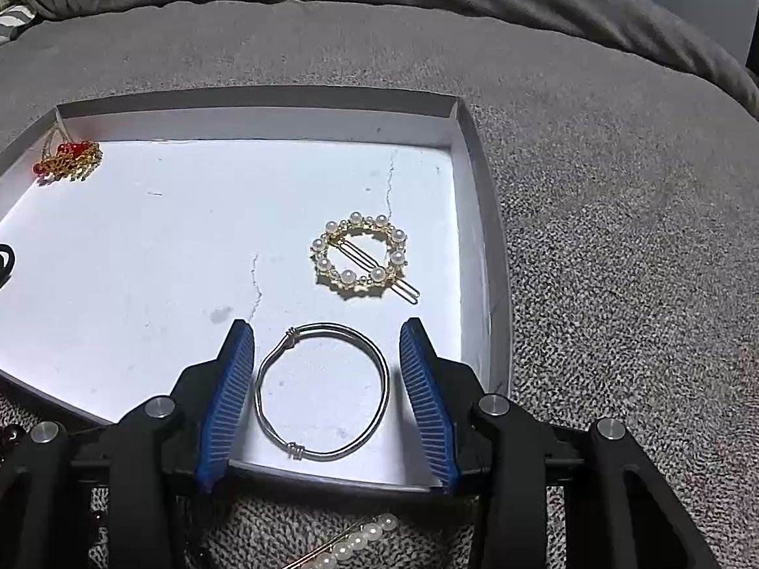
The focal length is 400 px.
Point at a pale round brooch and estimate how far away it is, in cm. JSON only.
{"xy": [385, 275], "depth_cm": 16.3}
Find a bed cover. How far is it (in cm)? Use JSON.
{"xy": [645, 272], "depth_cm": 15.5}
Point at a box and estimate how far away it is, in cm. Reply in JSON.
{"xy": [207, 202], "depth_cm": 20.9}
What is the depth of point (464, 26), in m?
0.469
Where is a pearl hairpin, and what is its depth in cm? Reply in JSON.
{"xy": [323, 560], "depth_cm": 8.6}
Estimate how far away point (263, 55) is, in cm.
38.6
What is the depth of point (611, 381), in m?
0.117
